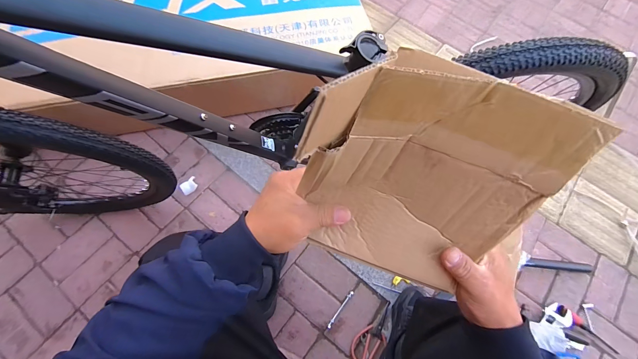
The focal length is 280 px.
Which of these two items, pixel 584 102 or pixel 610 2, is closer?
pixel 584 102

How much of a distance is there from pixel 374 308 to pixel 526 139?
0.783 meters

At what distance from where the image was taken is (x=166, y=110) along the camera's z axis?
1.416 feet

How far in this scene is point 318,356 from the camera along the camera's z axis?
81.0 cm

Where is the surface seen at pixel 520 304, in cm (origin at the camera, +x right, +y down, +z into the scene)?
(63.0, 39.1, 88.2)

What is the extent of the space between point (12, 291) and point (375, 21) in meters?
1.643

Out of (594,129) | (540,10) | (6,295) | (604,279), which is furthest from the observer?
(540,10)

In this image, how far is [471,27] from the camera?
134.8 centimetres

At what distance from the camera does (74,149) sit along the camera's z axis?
18.07 inches

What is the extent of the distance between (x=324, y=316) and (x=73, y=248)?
80.8cm

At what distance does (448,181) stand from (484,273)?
11.8cm

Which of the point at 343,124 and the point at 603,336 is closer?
the point at 343,124

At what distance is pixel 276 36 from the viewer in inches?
37.22

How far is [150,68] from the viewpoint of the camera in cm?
104.3

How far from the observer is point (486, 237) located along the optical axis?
302mm

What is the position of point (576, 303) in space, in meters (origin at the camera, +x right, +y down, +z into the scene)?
(0.833, 0.399, 0.911)

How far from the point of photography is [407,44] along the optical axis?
126.7 cm

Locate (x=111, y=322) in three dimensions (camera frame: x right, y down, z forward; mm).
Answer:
(-215, 149, 293)

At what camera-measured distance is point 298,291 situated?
890 millimetres

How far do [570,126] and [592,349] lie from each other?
3.406ft

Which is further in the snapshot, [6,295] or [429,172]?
[6,295]

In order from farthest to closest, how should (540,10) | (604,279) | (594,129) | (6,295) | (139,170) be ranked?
(540,10), (604,279), (6,295), (139,170), (594,129)

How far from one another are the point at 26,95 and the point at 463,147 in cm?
109.7
